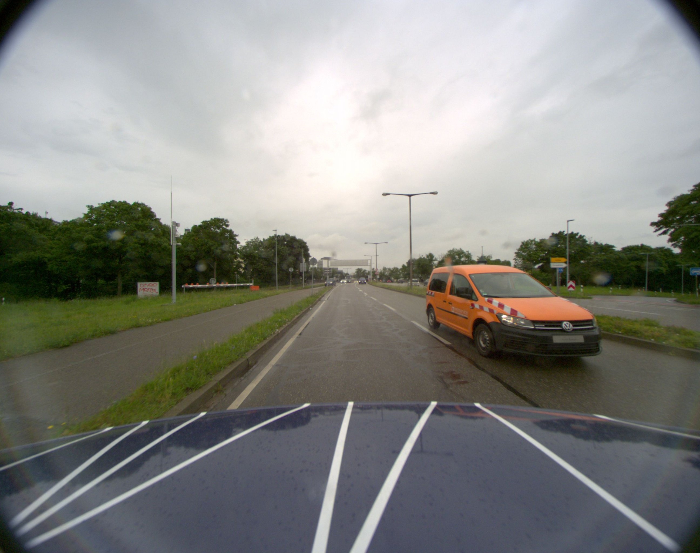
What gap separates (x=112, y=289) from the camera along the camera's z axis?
125 feet

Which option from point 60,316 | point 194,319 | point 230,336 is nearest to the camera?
point 230,336

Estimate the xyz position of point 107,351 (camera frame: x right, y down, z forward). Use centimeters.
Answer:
(-534, 157, 538)

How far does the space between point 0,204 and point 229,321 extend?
140 ft

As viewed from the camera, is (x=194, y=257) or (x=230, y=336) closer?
(x=230, y=336)

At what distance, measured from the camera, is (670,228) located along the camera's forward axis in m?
26.2

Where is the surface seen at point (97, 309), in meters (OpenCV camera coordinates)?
(-15.72, 1.85, 15.19)

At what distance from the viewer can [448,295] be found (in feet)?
25.6

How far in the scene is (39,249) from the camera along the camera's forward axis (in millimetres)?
29965

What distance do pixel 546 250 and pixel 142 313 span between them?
72.3m

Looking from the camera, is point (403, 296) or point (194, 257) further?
point (194, 257)

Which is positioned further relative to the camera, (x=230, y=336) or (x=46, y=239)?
(x=46, y=239)

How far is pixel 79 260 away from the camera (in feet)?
106

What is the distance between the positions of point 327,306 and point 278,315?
563cm

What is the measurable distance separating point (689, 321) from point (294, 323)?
14.2 m

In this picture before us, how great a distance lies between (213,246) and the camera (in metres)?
39.1

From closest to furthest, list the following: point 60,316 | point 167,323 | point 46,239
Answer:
point 167,323 < point 60,316 < point 46,239

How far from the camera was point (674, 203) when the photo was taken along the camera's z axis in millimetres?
24157

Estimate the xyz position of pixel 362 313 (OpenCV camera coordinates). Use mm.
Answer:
(521, 1626, 11721)

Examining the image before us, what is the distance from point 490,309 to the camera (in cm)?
558

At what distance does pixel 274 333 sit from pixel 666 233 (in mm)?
42911

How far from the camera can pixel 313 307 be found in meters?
14.2

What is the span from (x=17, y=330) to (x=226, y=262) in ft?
113
